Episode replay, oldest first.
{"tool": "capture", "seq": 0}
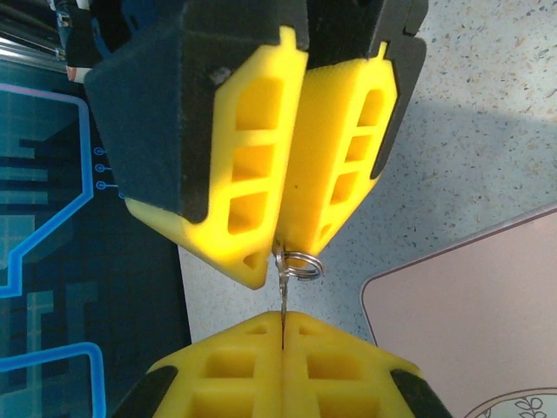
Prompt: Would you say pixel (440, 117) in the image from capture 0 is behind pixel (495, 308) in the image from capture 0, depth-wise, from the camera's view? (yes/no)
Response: yes

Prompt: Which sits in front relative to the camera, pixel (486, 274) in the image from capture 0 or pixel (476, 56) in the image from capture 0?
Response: pixel (486, 274) in the image from capture 0

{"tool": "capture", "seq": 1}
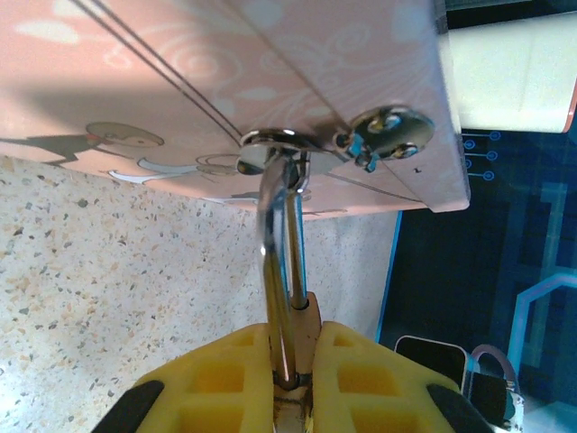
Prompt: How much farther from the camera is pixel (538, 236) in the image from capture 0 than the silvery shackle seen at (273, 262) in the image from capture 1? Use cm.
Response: 7.7 cm

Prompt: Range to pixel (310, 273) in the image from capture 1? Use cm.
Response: 32.5 cm

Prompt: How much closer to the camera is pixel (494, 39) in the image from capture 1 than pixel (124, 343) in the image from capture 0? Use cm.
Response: 15.4 cm

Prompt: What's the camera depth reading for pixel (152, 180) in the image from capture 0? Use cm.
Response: 6.5 cm

